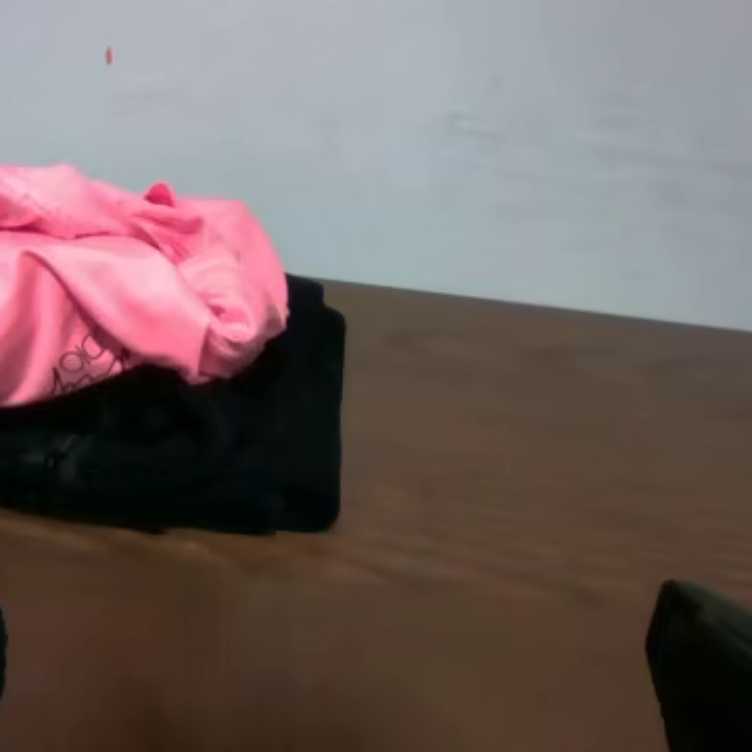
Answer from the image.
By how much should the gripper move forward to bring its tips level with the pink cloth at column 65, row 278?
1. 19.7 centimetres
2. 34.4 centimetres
1
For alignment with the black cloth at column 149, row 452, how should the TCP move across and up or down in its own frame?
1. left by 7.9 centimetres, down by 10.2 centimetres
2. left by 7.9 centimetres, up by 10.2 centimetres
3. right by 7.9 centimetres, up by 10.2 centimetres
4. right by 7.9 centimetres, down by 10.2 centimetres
1
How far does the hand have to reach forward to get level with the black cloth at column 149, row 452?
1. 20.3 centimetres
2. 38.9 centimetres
1
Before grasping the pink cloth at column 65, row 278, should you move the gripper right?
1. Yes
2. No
2
